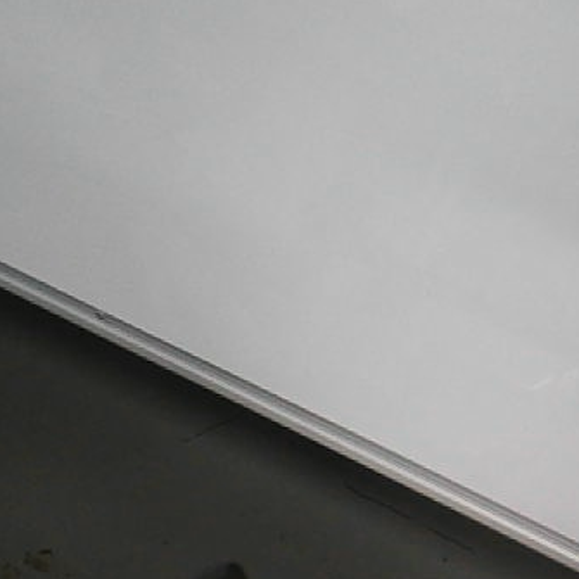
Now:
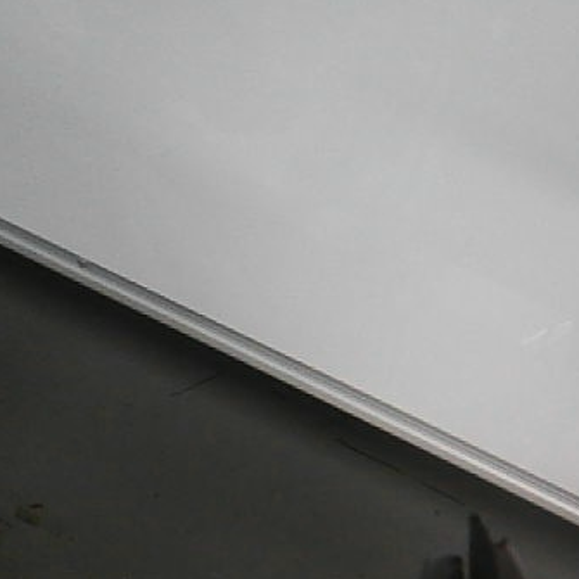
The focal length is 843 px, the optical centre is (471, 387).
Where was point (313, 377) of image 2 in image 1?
[323, 426]
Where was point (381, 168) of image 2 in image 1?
[391, 223]
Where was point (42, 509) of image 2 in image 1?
[50, 555]
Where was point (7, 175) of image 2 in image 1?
[27, 229]
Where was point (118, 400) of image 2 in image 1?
[128, 446]
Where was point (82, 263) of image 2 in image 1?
[98, 314]
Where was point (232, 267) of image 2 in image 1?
[245, 318]
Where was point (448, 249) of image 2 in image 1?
[457, 301]
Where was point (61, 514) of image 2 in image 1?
[69, 560]
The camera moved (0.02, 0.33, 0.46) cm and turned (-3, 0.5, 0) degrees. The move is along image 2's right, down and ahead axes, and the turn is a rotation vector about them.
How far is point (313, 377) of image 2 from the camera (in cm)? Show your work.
Match in image 1: (323, 426)
Lens distortion: small
Corrected for the turn = (323, 426) rotated by (3, -0.5, 0) degrees = (316, 382)
Disparity in y = 382 − 377 = 5 px, too small to triangulate
Depth ≈ 50.3 cm
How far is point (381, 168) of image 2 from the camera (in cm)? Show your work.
Match in image 1: (391, 223)
Lens distortion: small
Corrected for the turn = (391, 223) rotated by (3, -0.5, 0) degrees = (383, 177)
Disparity in y = 177 − 168 = 9 px, too small to triangulate
Depth ≈ 42.5 cm
